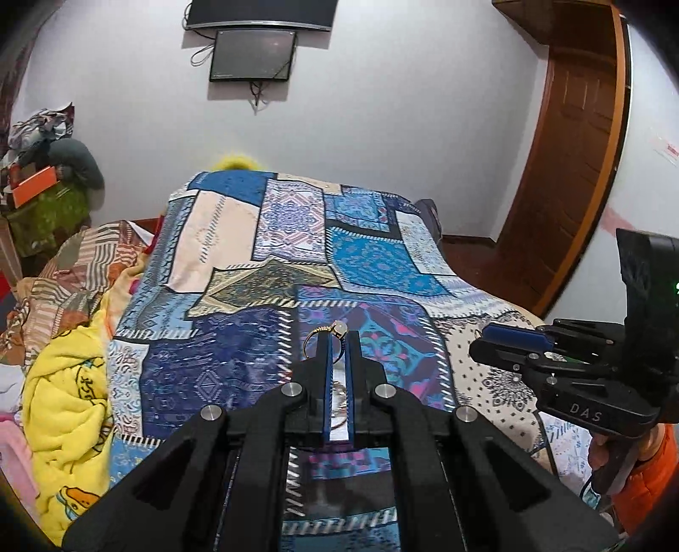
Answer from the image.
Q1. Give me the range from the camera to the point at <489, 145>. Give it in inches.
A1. 60.6

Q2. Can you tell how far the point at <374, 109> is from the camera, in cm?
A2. 124.2

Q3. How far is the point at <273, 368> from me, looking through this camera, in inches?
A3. 10.5

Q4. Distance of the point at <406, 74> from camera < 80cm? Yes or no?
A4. no

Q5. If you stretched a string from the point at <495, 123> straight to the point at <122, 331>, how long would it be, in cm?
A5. 220.3

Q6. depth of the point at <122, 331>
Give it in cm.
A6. 27.4

